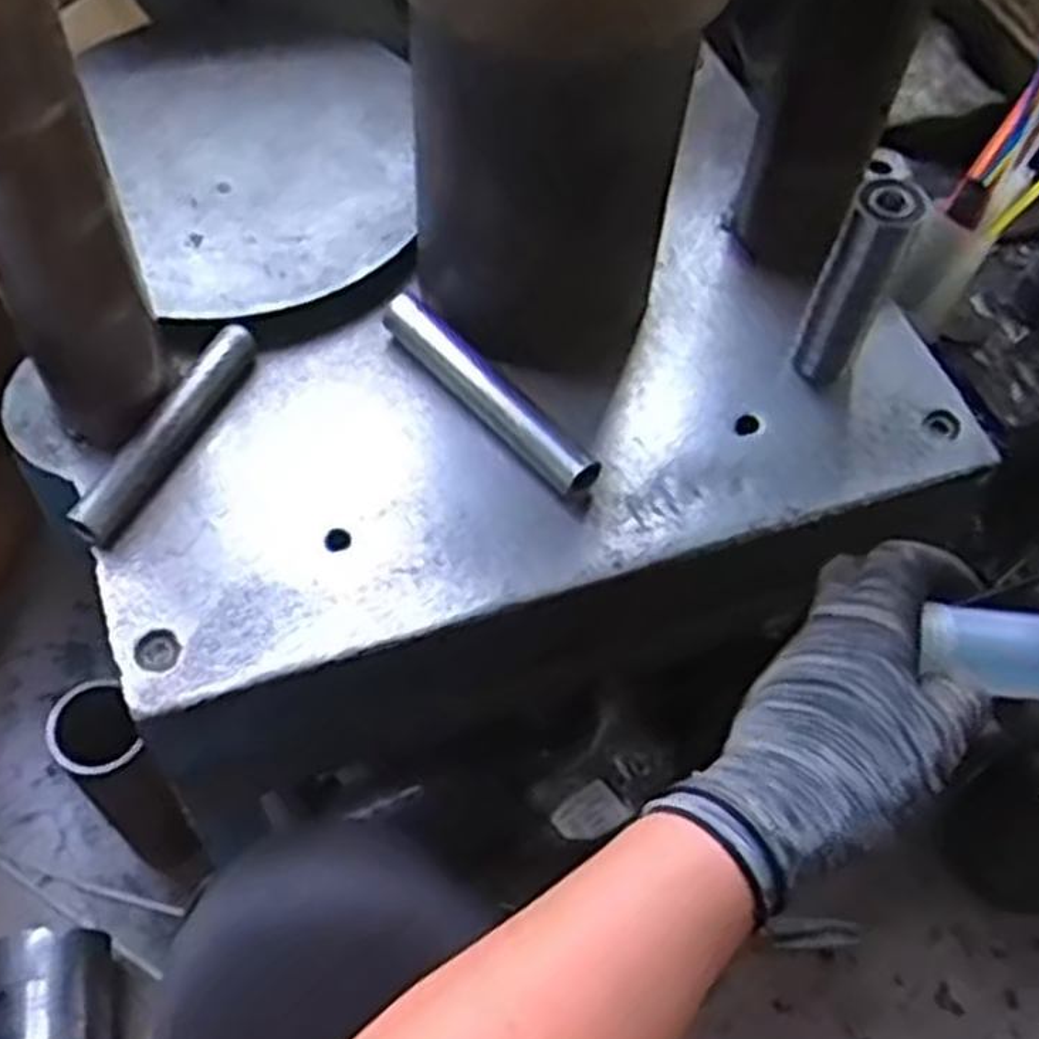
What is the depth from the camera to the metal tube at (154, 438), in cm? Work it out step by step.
Edges: (251, 333), (83, 538)
True span across the line of sight ≈ 13.5 cm
Apparent span = √((251 - 83)² + (538 - 333)²) = 265 px
Focal length ≈ 1130 px
Distance = focal length · true span / apparent span = 1130 · 13.5 / 265 = 57.6 cm
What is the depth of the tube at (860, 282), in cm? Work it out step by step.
Edges: (905, 179), (805, 382)
True span across the line of sight ≈ 11.3 cm
Apparent span = √((905 - 805)² + (382 - 179)²) = 226 px
Distance = focal length · true span / apparent span = 1130 · 11.3 / 226 = 56.5 cm
